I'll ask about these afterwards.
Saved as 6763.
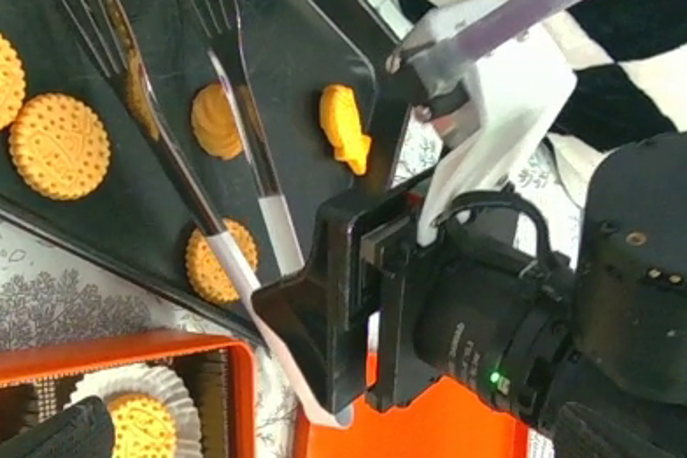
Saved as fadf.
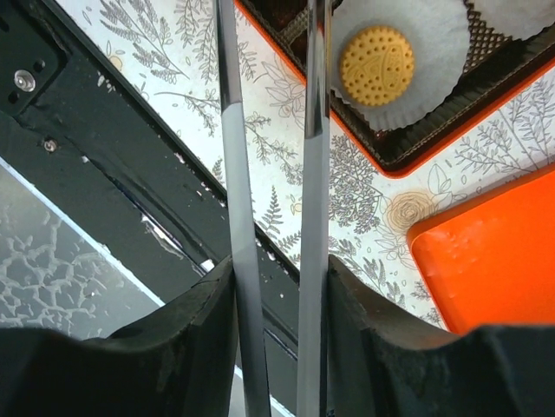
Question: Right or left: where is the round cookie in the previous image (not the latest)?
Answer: left

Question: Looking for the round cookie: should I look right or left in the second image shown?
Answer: right

